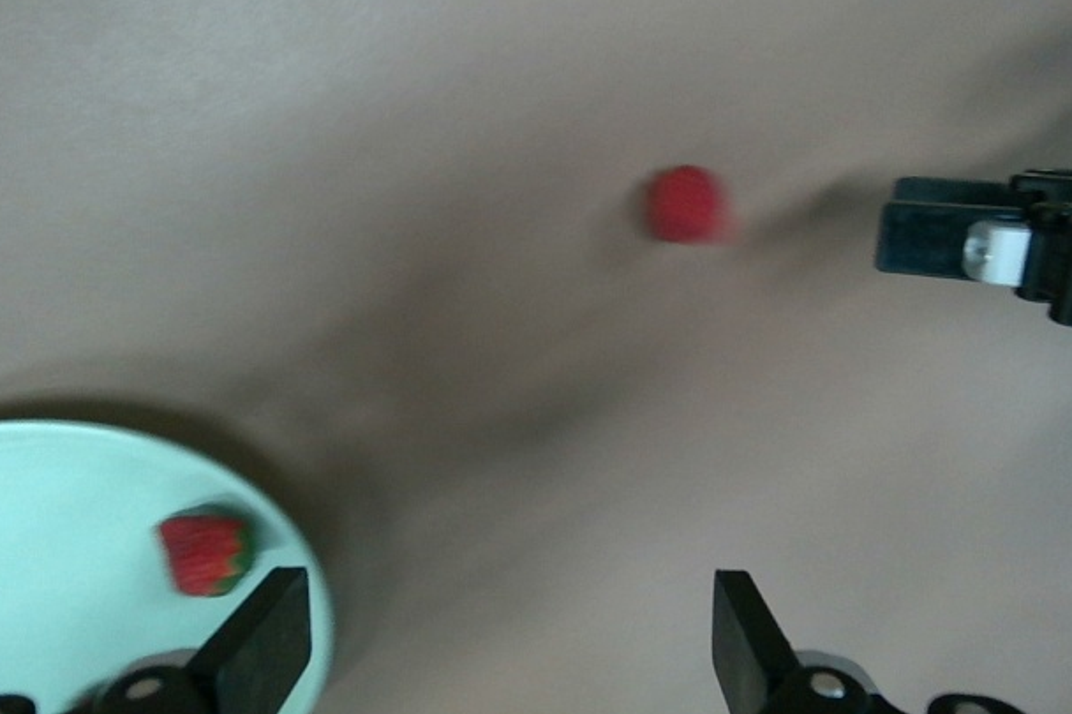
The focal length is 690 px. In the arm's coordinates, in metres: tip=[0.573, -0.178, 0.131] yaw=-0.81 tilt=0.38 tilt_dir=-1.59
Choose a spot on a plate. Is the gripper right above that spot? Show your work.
Plate: pixel (60, 496)
Going straight down, the gripper lands at: (441, 366)
Offset right in the picture ≈ -0.146 m
Offset up in the picture ≈ -0.030 m
Picture right, in the arm's axes = (cos(yaw), sin(yaw)) = (cos(-0.81), sin(-0.81)) = (0.689, -0.724)
Picture up, in the arm's axes = (-sin(yaw), cos(yaw)) = (0.724, 0.689)
Move = offset right × picture right + offset up × picture up = -0.146 × (0.689, -0.724) + (-0.030) × (0.724, 0.689) = (-0.122, 0.085) m
Target = tip + move = (0.573, -0.178) + (-0.122, 0.085) = (0.451, -0.093) m
Length of the move = √((-0.122)² + 0.085²) = 0.149 m
Lined up (within 0.02 m)? 0.149 ≥ 0.02, so no
